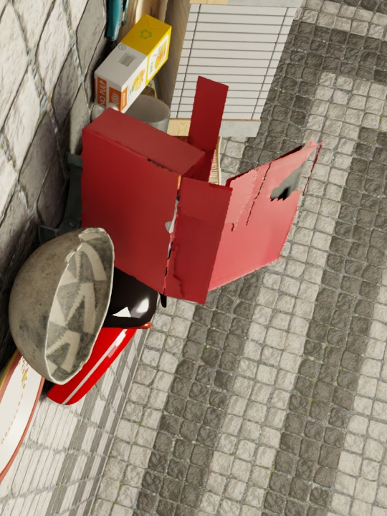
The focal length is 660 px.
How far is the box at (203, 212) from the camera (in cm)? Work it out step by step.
Endpoints: (83, 144), (322, 144)
True size ≈ 28.0 cm
Size in the image = 322 − 83 = 239 px
Depth = focal length × true size / size in the image = 660 × 28.0 / 239 = 77.3 cm
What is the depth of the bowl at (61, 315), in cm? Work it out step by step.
Endpoints: (90, 227), (50, 382)
True size ≈ 18.2 cm
Size in the image = √((90 − 50)² + (382 − 227)²) = 160 px
Depth = focal length × true size / size in the image = 660 × 18.2 / 160 = 75.1 cm
